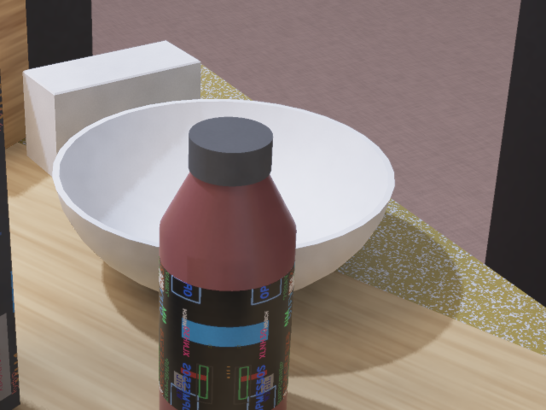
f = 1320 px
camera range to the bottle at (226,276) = 46.4 centimeters
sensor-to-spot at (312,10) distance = 280.6 centimeters
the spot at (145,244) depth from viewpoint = 54.0 centimeters
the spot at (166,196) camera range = 65.8 centimeters
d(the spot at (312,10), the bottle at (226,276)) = 238.6 centimeters
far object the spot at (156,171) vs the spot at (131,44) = the spot at (131,44)
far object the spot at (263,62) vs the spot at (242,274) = the spot at (263,62)
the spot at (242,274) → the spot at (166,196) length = 20.1 centimeters
